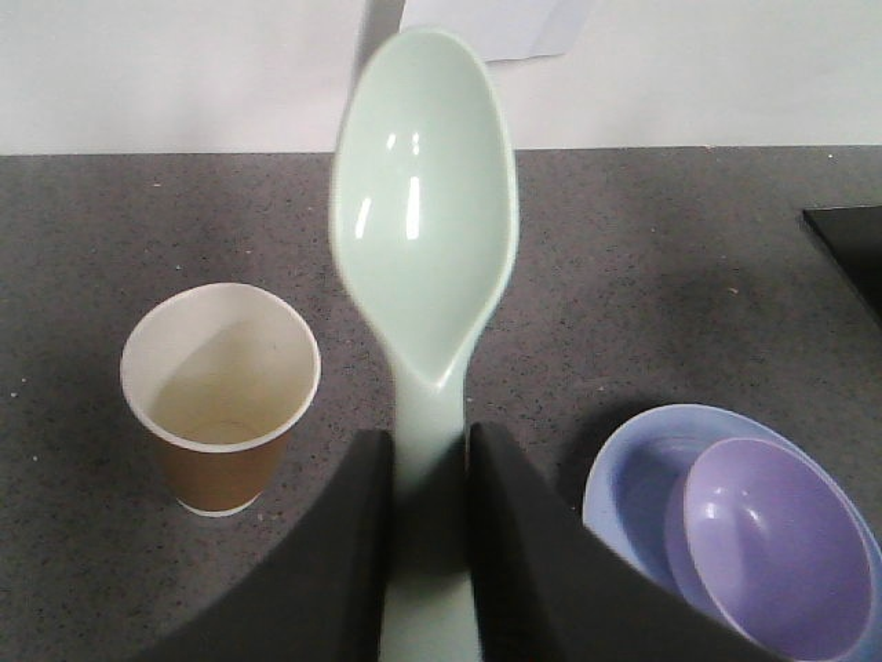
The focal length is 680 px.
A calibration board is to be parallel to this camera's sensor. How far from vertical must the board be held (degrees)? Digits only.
53
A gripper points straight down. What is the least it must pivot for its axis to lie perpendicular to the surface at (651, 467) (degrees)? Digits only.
18
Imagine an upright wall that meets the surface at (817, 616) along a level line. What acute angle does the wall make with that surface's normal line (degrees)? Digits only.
58
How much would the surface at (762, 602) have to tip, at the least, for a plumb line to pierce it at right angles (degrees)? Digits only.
37
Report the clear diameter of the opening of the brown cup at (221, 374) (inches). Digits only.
3
